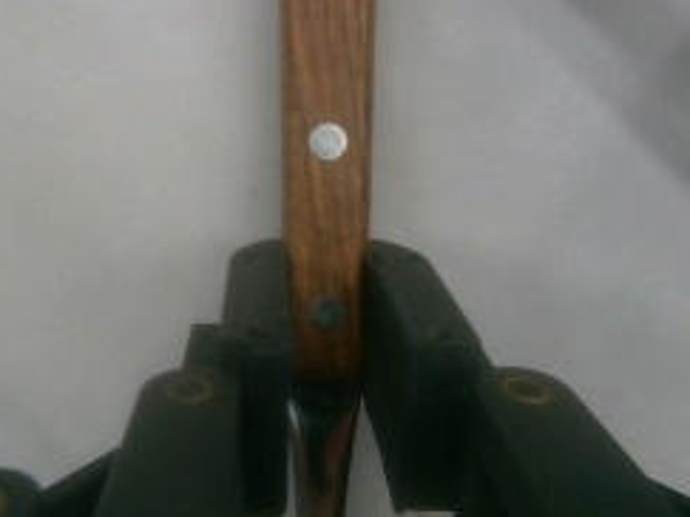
camera distance difference the spot at (177, 291) vs the spot at (342, 95) (cm) = 3.1
camera range to the spot at (254, 279) (cm) = 8.6
nearer to lens (the spot at (546, 313) / the spot at (330, 291)) = spot at (330, 291)
distance from camera to the spot at (475, 475) (cm) = 7.3
distance camera to the spot at (239, 100) (cm) = 11.4
estimated 3D distance, the spot at (546, 313) to the spot at (342, 95) (cm) = 6.2
